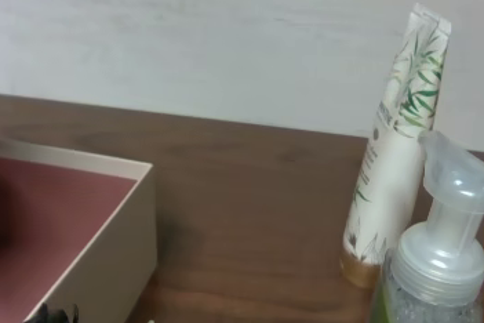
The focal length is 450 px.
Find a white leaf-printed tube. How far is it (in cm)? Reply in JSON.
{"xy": [388, 181], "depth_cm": 30.8}
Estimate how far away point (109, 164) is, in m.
0.311
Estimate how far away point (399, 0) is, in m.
0.520
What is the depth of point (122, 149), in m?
0.511
